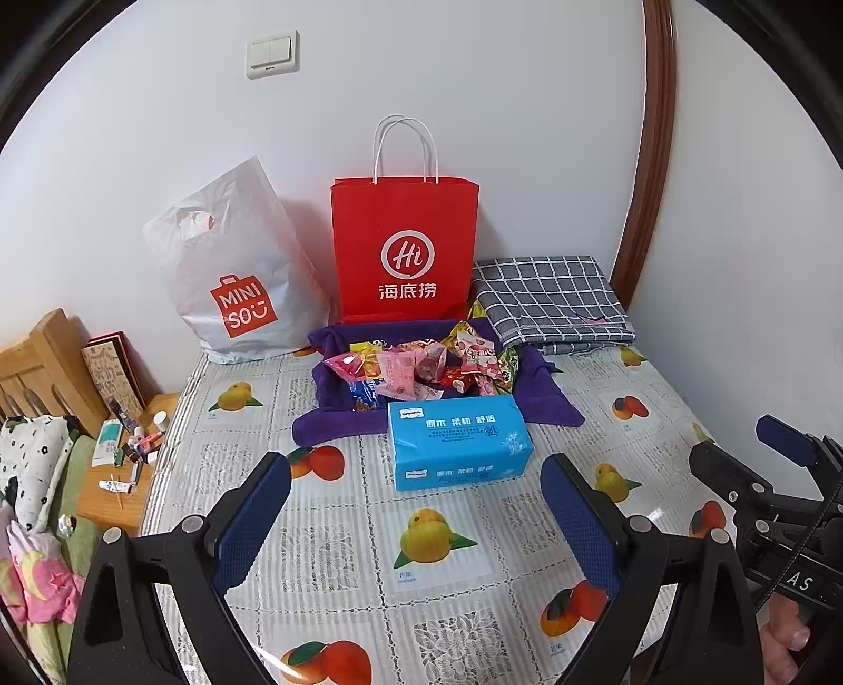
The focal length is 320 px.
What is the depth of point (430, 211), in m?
0.45
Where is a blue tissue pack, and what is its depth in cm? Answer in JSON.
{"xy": [463, 441], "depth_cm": 32.9}
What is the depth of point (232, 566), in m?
0.06
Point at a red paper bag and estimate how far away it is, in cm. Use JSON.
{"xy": [402, 232], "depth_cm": 45.8}
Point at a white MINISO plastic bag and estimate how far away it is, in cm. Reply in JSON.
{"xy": [232, 262], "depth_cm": 38.6}
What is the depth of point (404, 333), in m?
0.55
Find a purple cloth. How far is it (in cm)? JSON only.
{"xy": [540, 398], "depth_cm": 41.1}
